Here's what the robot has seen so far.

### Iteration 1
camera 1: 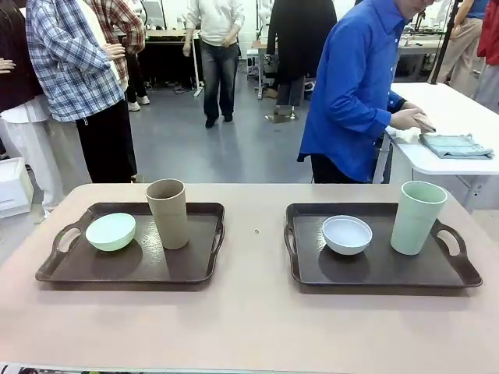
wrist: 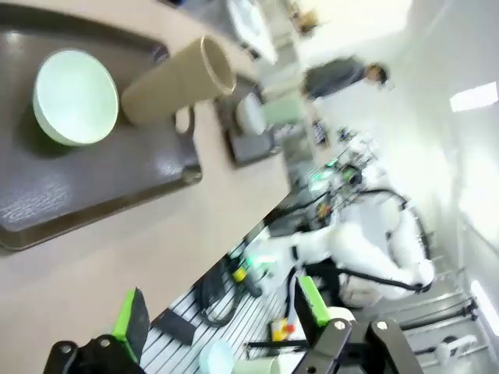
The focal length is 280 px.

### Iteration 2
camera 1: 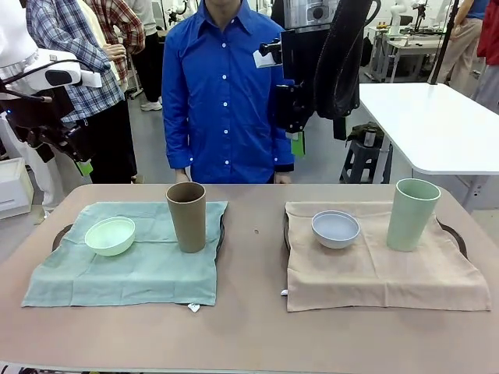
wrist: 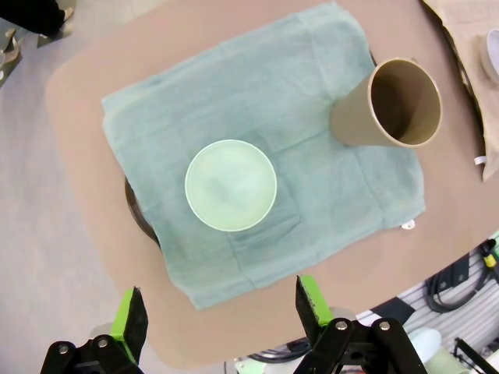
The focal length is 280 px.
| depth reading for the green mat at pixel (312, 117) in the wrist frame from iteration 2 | 15.0in |
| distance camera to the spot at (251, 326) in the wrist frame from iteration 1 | 35.8in |
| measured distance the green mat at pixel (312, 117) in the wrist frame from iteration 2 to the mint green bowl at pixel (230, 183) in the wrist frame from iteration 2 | 5.9in |
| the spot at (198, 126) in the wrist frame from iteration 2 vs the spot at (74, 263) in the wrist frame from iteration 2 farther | the spot at (74, 263) in the wrist frame from iteration 2 |
